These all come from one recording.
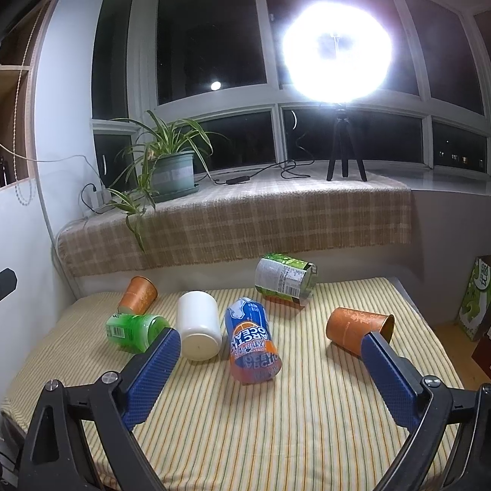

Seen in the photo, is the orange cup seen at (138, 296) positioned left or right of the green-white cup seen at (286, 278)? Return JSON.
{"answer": "left"}
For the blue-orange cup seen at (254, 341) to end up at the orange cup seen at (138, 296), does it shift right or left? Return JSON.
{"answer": "left"}
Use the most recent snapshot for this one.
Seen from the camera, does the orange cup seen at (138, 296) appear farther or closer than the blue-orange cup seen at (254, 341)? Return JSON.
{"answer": "farther"}
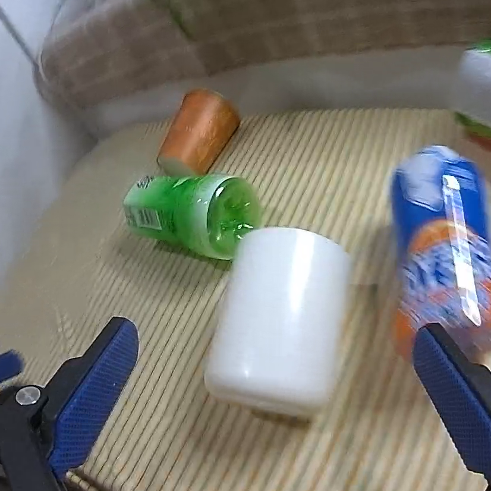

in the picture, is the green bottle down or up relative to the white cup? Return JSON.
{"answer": "up"}
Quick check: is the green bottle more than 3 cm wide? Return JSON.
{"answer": true}
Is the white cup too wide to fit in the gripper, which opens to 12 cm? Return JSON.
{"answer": false}
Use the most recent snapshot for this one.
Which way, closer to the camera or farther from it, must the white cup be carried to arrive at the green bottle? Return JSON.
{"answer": "farther"}
